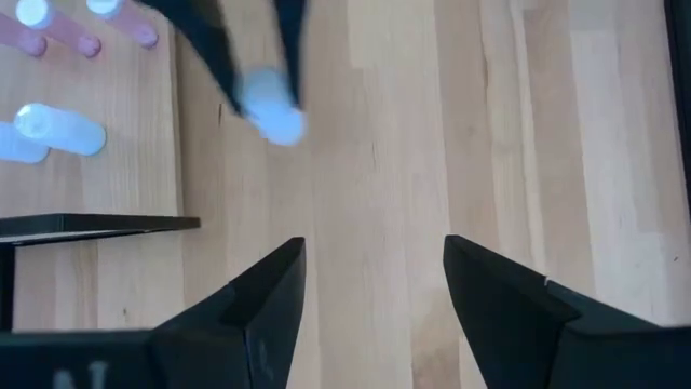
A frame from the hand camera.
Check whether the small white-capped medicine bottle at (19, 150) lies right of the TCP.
Nope.
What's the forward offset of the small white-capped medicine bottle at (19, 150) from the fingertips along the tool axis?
21.0 centimeters.
